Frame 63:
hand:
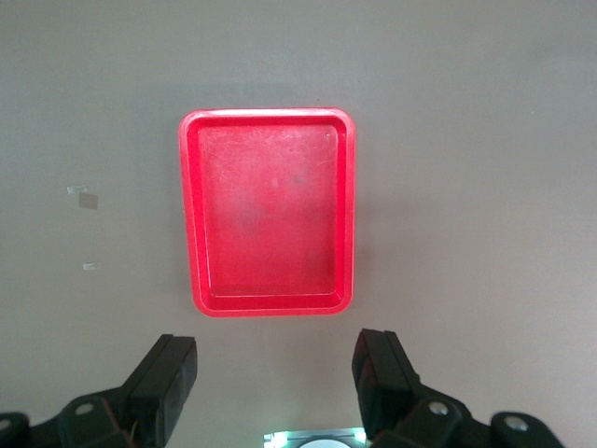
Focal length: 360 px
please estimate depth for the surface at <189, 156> 550 millimetres
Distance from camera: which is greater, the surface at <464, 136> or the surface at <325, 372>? The surface at <325, 372>
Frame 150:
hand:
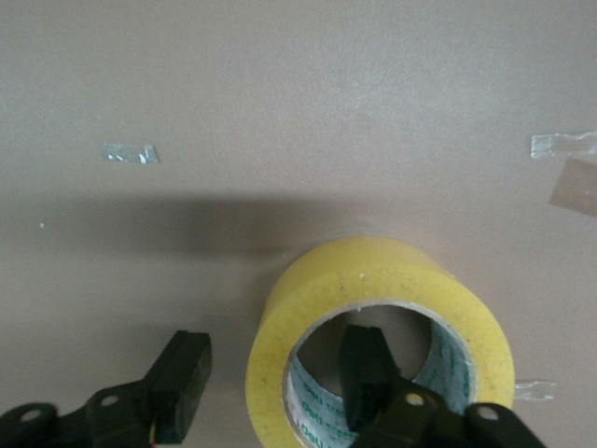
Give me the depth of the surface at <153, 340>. 194 millimetres
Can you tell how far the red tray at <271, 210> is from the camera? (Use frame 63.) 594 millimetres
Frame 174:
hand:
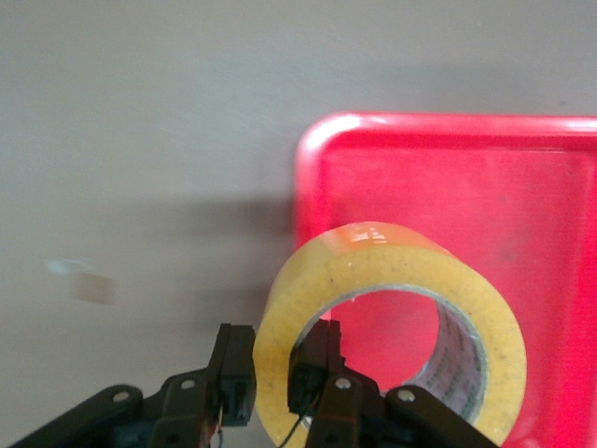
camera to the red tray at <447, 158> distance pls 284 millimetres
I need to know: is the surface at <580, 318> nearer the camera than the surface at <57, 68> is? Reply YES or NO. NO
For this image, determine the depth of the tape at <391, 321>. 305 millimetres
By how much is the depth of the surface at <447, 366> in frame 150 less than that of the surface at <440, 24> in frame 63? 371 millimetres
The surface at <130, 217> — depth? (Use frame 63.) 594 millimetres
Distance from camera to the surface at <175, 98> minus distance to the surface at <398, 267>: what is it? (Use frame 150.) 40 millimetres
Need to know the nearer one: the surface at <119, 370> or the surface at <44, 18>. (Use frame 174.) The surface at <44, 18>
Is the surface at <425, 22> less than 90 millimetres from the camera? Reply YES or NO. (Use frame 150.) NO
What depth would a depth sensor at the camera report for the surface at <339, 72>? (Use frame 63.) 549 millimetres
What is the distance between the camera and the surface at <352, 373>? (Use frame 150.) 123 millimetres
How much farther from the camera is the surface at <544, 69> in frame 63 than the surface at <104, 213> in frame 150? 370 millimetres
